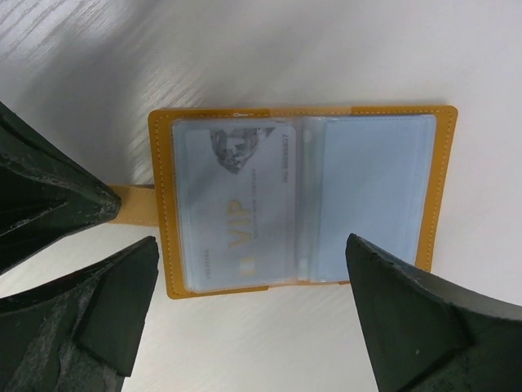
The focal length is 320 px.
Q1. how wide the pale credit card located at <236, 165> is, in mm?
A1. Around 61 millimeters.

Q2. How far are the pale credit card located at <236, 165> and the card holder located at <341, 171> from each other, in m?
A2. Around 0.057 meters.

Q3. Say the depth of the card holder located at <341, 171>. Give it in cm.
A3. Around 17.3 centimeters.

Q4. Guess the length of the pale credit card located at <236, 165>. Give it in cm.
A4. Around 9.2 centimeters.

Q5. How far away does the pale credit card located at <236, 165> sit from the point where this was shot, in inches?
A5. Around 6.4 inches.

